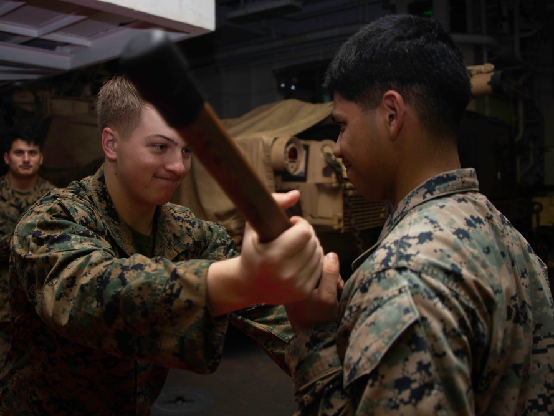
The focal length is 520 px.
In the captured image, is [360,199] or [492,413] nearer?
[492,413]

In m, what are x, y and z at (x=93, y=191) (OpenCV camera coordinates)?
(-0.62, -0.06, 1.76)

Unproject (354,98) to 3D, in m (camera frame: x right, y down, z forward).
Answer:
(0.19, -0.27, 1.27)

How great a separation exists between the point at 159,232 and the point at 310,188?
11.7 ft

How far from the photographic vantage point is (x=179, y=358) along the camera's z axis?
3.65ft

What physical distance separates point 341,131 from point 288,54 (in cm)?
1037

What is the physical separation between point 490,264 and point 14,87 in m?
6.95

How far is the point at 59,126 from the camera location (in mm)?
6785

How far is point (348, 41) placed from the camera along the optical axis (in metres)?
1.31

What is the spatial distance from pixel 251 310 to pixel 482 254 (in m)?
0.91

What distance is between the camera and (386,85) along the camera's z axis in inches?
47.9

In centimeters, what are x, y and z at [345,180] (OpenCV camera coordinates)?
(70, -28, 529)

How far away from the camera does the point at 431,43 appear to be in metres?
1.22

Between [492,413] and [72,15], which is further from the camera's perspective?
[72,15]

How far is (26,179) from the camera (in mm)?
4547

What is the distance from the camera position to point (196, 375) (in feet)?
15.3

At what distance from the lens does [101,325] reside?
44.8 inches

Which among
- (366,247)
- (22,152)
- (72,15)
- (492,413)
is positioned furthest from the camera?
(366,247)

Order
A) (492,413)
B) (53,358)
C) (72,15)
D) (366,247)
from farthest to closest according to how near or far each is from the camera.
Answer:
(366,247) → (72,15) → (53,358) → (492,413)

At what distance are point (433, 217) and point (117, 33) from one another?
3382 millimetres

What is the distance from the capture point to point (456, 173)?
1216mm

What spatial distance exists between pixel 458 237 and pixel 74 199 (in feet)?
3.85
